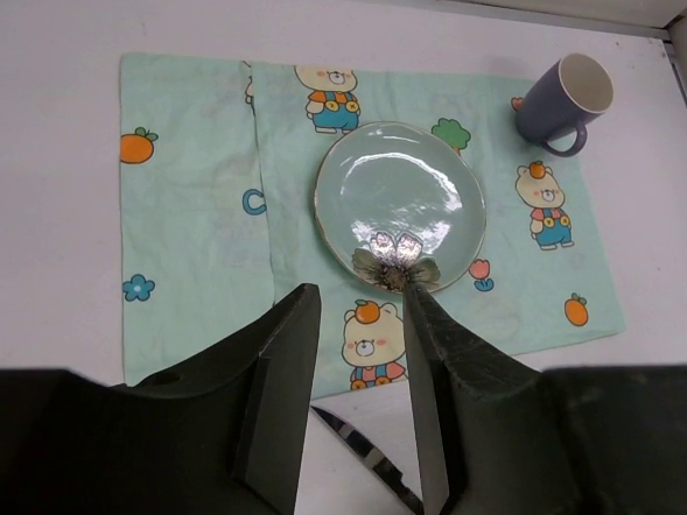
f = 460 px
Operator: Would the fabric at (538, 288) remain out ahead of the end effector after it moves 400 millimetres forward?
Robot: No
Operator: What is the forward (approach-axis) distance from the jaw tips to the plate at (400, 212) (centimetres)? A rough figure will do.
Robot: 26 centimetres forward.
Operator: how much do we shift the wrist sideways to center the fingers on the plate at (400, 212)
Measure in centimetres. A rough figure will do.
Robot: Estimate: 3 centimetres right.
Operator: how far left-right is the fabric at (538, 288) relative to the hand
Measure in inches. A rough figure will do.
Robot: Estimate: 8 inches right.
